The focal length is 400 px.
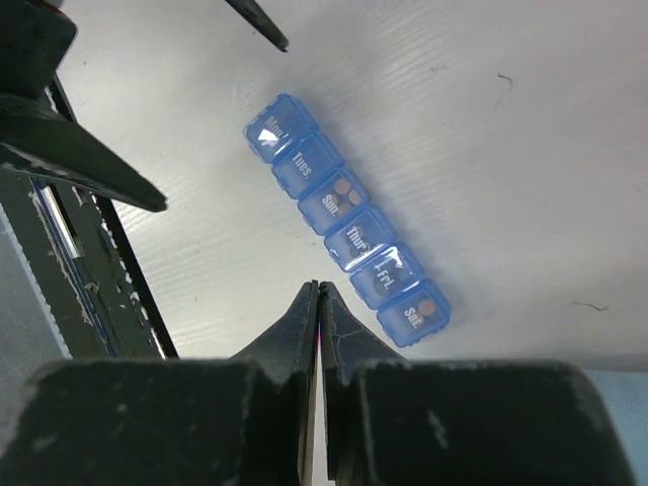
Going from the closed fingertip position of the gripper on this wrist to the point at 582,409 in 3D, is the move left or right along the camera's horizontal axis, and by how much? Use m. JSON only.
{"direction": "right", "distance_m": 0.023}

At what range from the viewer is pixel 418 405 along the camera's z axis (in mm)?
32

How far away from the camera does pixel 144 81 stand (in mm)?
296

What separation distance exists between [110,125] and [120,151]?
0.073 feet

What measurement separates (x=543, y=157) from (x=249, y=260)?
20.1 cm

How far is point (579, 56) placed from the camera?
0.199m

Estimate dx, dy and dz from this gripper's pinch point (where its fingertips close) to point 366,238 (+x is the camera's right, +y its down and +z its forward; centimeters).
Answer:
(2.7, -2.0, 8.6)

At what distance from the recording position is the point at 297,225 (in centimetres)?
27.5

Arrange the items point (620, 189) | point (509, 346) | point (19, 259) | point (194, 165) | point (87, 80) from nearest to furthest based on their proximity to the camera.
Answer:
point (620, 189) < point (509, 346) < point (194, 165) < point (87, 80) < point (19, 259)

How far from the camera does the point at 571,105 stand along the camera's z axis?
8.06 inches

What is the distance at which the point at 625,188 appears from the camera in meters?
0.204

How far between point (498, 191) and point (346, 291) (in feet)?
0.375

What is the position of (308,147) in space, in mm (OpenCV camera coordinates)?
(-9, -58, 237)

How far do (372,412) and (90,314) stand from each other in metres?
0.397

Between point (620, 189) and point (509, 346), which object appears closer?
point (620, 189)

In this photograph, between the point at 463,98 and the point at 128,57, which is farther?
the point at 128,57

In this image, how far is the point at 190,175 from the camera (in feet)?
0.978

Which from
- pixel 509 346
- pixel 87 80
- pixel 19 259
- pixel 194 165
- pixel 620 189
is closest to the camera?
pixel 620 189

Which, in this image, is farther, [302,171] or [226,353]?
[226,353]

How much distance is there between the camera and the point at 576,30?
19.8 cm

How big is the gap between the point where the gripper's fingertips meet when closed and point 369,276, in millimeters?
95

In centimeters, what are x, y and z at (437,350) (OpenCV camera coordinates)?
(7.4, 6.9, 25.6)

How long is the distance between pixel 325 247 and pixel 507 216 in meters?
0.115

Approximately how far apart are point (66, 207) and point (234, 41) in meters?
0.216

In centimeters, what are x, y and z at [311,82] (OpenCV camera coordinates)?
(-0.8, -10.3, 25.1)

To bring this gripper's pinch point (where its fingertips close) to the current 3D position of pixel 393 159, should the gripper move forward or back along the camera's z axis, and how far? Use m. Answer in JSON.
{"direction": "forward", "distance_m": 0.093}

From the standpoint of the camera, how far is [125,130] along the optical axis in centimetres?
31.2
